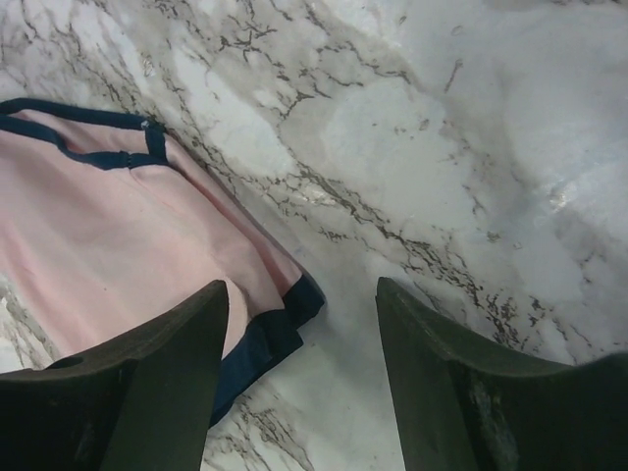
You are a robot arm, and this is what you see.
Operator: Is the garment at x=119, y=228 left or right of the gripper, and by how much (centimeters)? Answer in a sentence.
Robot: Measured left/right from the fingertips, the garment at x=119, y=228 sits 9.2 centimeters left.
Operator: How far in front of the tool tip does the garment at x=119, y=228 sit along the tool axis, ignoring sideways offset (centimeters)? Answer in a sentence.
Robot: Depth-wise, along the approach, the garment at x=119, y=228 lies in front of the fingers by 4.6 centimeters.
